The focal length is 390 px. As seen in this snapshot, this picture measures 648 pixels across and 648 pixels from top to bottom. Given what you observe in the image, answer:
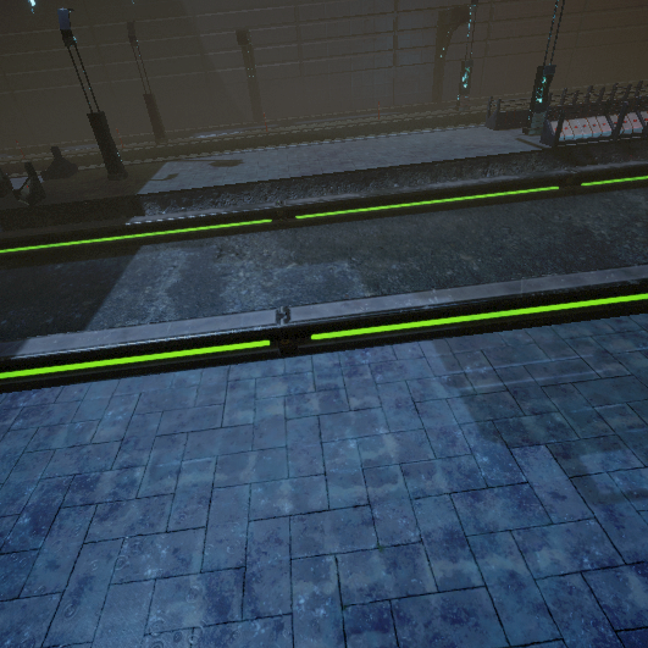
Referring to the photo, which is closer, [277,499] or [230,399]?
[277,499]

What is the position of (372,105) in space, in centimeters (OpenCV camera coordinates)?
(331, -1491, 2614)

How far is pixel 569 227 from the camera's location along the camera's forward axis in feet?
37.5

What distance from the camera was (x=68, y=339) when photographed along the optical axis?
7460mm

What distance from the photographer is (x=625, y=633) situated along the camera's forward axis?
3128mm

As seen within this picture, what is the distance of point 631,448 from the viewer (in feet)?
14.4

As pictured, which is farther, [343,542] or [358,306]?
[358,306]

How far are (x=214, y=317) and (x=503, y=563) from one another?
602 cm

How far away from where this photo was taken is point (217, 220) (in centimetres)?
1297

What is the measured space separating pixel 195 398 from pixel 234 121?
25.5m

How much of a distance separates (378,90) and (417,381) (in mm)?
26153

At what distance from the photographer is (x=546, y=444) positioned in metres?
4.49

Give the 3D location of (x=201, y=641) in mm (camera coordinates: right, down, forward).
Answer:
(-999, 2583, 3262)

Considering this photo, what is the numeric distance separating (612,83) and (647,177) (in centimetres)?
1919

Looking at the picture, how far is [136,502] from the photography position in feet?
14.0

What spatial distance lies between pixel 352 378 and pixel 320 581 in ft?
8.35

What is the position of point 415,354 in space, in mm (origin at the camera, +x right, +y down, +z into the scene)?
(1360, 443, 5864)

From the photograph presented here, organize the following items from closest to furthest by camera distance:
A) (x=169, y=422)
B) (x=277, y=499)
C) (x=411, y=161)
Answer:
(x=277, y=499), (x=169, y=422), (x=411, y=161)

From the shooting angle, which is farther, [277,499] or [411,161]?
[411,161]

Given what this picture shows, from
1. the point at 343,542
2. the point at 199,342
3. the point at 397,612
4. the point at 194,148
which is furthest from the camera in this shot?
the point at 194,148

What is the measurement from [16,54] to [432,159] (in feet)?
83.9

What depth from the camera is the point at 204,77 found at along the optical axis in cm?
2397

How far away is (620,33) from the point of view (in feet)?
82.2
